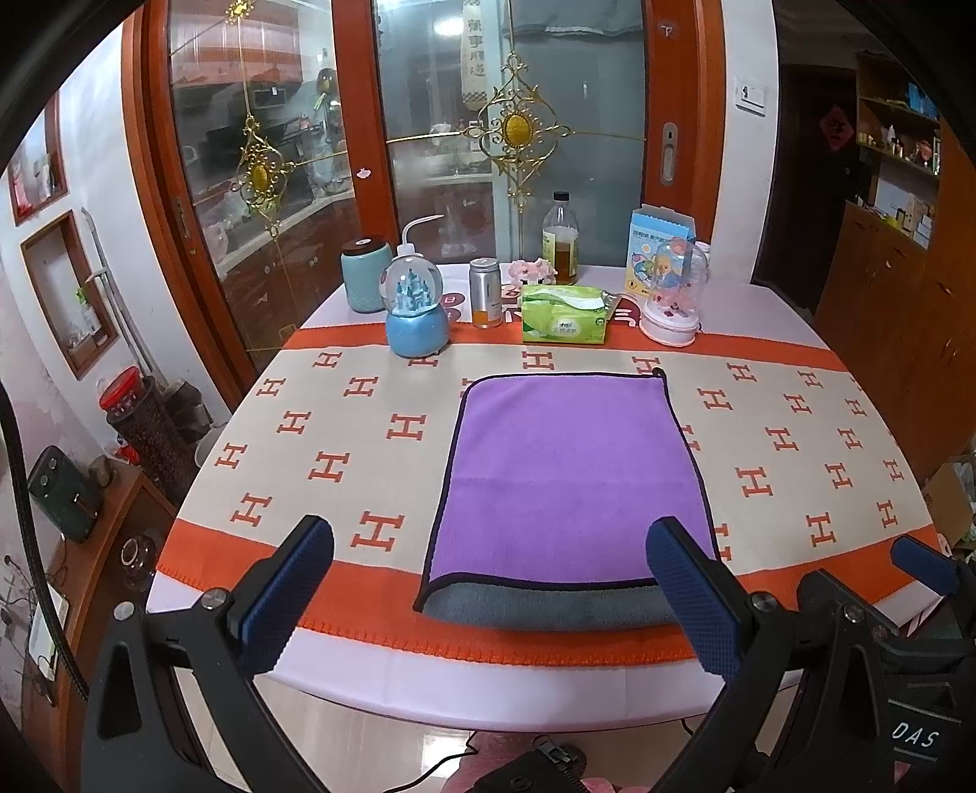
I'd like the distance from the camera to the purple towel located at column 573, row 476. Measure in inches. 15.6 in
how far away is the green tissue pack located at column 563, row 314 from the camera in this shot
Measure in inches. 21.7 in
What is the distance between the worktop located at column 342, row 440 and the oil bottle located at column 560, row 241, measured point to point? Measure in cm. 54.9 cm
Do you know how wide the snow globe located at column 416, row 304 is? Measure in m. 0.083 m
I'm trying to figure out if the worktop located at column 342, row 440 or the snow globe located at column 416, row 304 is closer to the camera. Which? the worktop
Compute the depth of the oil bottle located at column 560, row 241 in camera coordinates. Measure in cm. 68.1 cm
